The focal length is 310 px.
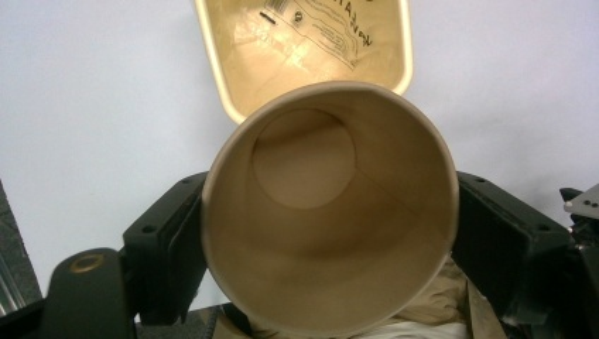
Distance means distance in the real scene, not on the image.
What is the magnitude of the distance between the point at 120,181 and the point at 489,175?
497mm

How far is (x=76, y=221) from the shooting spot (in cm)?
37.7

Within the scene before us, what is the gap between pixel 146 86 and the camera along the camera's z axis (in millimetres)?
355

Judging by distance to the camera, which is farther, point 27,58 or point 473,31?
point 473,31

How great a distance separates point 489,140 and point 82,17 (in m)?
0.53

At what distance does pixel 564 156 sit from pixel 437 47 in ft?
0.86

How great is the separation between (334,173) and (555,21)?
46.4 cm

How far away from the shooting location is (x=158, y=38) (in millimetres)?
347

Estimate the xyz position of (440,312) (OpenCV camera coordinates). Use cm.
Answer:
(24.2, 24.7, 52.6)

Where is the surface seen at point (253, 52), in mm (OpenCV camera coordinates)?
(-53, -135, 355)

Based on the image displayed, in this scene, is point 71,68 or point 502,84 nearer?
point 71,68

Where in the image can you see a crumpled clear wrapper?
(311, 34)

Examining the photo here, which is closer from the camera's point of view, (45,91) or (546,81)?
(45,91)

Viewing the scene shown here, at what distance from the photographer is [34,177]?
1.183ft

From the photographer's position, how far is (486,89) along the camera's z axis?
1.353ft

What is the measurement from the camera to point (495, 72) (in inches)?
16.10

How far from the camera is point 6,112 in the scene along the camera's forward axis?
343mm

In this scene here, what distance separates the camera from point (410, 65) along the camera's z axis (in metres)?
0.24

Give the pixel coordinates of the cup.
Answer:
(328, 212)
